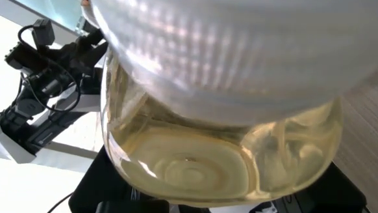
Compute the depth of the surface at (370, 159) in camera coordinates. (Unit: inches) approximately 11.1 in
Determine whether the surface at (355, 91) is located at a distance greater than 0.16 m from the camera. yes
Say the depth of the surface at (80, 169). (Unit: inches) approximately 64.1 in
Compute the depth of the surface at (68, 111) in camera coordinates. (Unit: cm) approximately 46.8 cm
